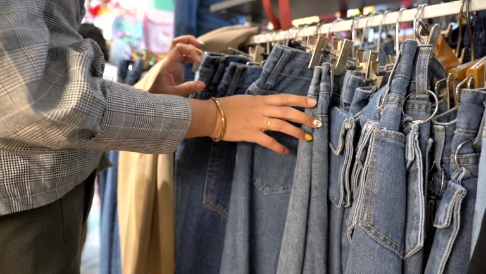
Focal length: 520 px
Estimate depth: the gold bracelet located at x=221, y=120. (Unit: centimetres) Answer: Maybe 74.7 cm.
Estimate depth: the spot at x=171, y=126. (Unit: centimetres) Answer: Maybe 68.0 cm.
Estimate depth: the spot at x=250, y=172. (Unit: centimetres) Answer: Maybe 82.0 cm.
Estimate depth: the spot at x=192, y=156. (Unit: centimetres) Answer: Maybe 93.7 cm.
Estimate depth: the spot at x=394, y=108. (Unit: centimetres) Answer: Maybe 62.1 cm.
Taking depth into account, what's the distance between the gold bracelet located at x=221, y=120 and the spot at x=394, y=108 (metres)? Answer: I get 0.245 m.
